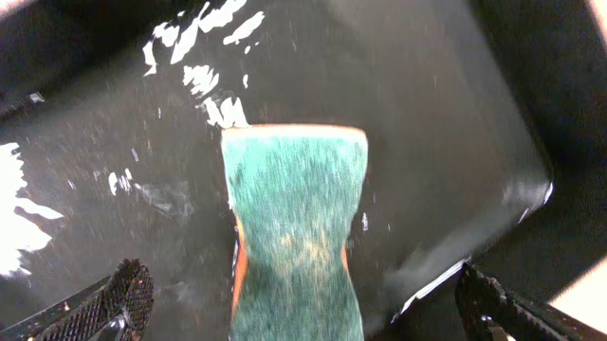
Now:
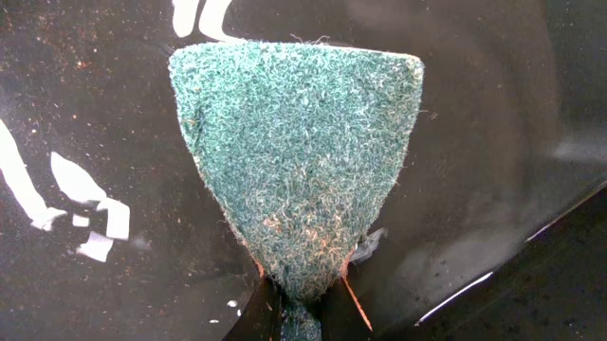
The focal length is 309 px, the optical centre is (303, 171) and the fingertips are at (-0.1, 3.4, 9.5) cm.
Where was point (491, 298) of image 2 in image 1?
[443, 303]
